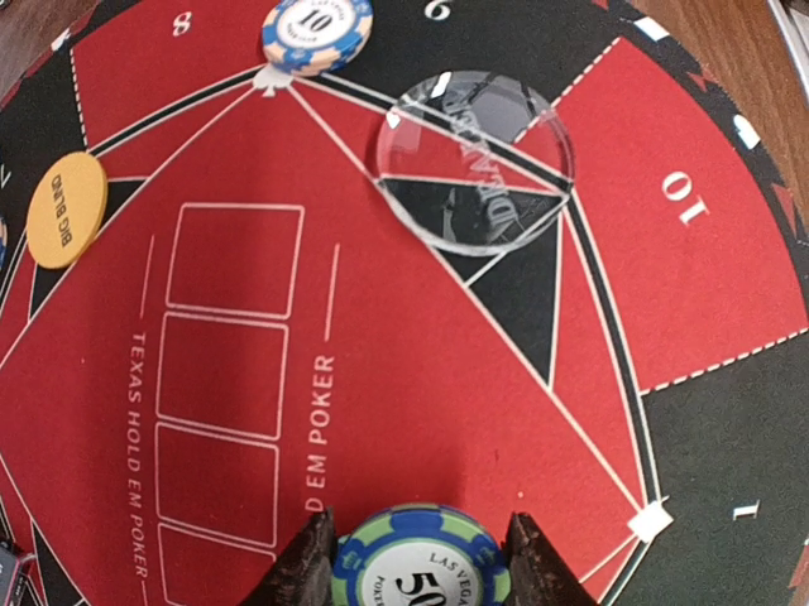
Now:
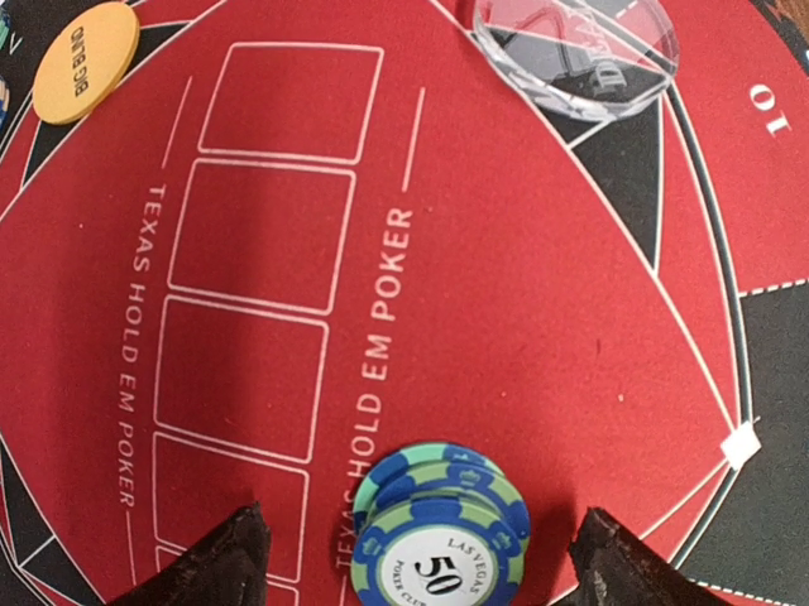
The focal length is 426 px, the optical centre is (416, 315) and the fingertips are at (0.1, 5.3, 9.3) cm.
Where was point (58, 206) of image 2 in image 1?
[61, 341]
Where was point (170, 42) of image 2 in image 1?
[132, 199]
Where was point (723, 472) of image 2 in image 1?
[633, 545]
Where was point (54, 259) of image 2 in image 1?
[64, 386]
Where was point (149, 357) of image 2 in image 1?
[149, 468]
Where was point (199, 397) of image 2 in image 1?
[189, 498]
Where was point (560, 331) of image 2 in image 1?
[461, 446]
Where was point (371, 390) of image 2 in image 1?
[314, 495]
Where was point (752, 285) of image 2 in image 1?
[656, 382]
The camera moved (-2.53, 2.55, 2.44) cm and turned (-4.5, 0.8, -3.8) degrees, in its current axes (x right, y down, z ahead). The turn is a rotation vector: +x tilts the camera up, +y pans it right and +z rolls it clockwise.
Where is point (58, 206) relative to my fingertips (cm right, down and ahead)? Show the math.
In image 1: (61, 341)
Lens distortion: too large to triangulate
Depth ≈ 9.9 cm
Right of the camera ≈ -11.3 cm
Down from the camera ≈ -3.4 cm
Offset = (right, down, depth) − fingertips = (-11.3, -3.4, 9.9) − (0.1, 5.3, 9.3) = (-11.4, -8.7, 0.6) cm
Between the fingers? no
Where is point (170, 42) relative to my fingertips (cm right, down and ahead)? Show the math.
In image 1: (132, 199)
Lens distortion: too large to triangulate
Depth ≈ 9.9 cm
Right of the camera ≈ -7.7 cm
Down from the camera ≈ -8.5 cm
Offset = (right, down, depth) − fingertips = (-7.7, -8.5, 9.9) − (0.1, 5.3, 9.3) = (-7.8, -13.8, 0.6) cm
Between the fingers? no
